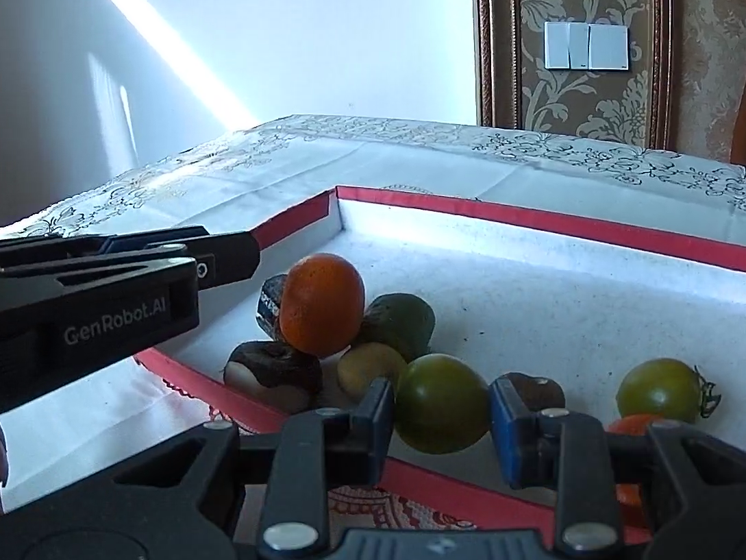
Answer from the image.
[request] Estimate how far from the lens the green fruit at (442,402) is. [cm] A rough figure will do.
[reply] 13
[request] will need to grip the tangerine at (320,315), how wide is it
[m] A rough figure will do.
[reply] 0.03
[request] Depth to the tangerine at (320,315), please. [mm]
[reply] 202
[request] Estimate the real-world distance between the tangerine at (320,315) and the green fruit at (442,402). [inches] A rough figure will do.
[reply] 3
